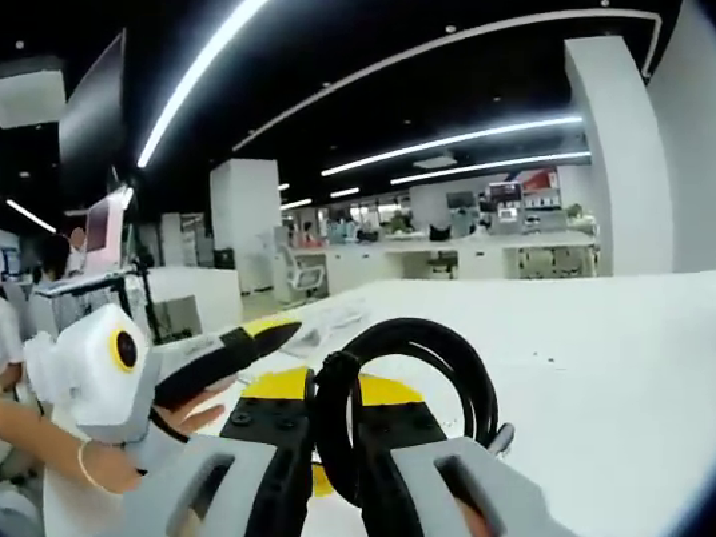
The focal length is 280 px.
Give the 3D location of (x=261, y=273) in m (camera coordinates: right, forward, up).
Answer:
(-1.609, 4.524, -0.089)

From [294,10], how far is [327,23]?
0.345 metres

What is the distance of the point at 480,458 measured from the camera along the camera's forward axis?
0.193 feet

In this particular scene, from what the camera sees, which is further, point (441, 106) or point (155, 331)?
point (441, 106)

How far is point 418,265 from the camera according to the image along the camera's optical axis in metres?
3.134

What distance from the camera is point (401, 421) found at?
8.4cm

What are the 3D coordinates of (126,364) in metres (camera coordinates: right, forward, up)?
(-0.139, 0.122, -0.062)

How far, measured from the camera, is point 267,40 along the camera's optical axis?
1.923m

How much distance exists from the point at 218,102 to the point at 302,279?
2.555 meters

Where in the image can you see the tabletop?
[604,372]

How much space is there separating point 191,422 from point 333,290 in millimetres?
3105

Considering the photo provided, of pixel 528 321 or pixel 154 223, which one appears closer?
pixel 528 321

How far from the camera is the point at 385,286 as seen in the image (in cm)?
107.0

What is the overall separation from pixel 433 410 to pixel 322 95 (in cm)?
354.2

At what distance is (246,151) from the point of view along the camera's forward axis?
4586 mm

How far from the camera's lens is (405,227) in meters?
4.678

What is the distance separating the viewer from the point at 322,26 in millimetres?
1824

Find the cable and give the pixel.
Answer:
(480, 388)

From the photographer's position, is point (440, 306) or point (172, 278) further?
point (172, 278)
